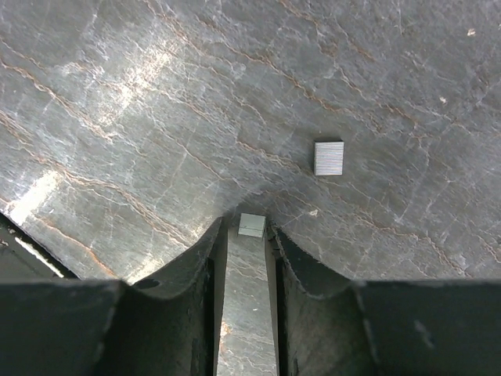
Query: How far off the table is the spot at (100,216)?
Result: 0.000 m.
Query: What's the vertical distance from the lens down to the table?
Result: 0.138 m.
